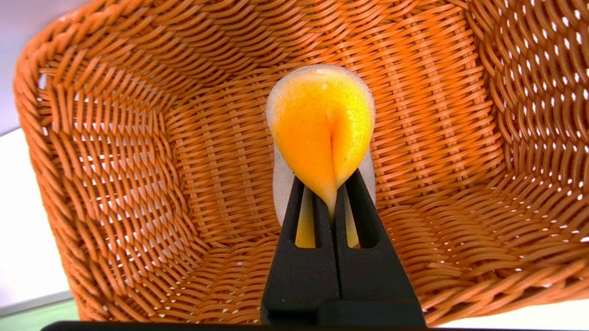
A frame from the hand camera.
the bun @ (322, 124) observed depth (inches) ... 4
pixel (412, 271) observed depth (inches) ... 6
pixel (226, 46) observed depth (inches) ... 8
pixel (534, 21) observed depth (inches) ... 6
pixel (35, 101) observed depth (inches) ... 7
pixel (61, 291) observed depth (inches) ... 11
